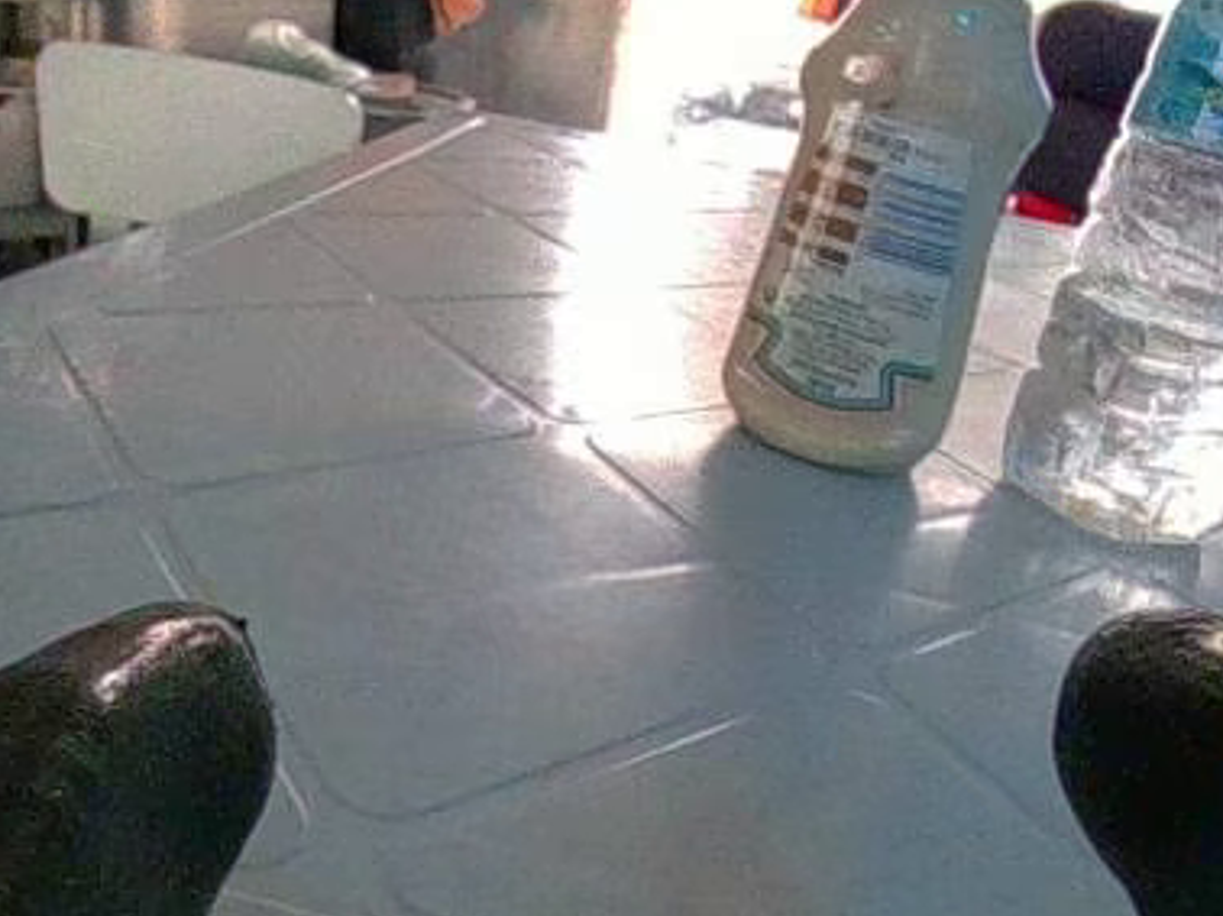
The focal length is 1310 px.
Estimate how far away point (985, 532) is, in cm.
31.7
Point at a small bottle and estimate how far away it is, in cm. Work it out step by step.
Pixel: (884, 166)
Opposite edges: (802, 120), (1011, 189)
Span in pixels = sqrt((1011 - 802)**2 + (189 - 120)**2) = 220 px
Physical span ~ 5.1 cm
Distance = focal length * physical span / span in pixels = 1310 * 5.1 / 220 = 30.4 cm
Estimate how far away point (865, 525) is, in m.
0.305
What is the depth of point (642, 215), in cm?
58.5
